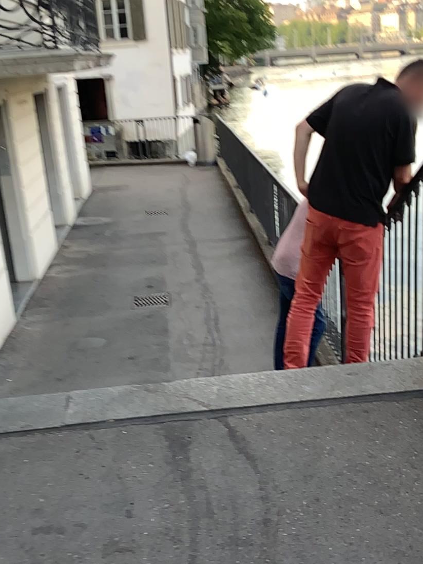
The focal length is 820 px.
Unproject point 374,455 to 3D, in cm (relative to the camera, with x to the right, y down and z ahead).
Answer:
(54, 58, 267)

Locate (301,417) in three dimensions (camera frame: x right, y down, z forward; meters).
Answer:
(0.33, 0.50, 2.97)

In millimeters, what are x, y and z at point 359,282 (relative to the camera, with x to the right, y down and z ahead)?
(745, 1, 4099)

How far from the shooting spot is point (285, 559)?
7.20ft

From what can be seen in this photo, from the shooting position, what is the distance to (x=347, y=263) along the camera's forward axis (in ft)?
13.4

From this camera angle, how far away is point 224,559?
2.22 meters

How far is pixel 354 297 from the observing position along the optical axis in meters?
4.12

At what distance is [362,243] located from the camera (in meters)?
4.03

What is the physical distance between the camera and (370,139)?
3.85 m

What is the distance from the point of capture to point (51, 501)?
2570 millimetres

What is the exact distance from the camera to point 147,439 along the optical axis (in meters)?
2.90

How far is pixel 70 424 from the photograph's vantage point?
306cm
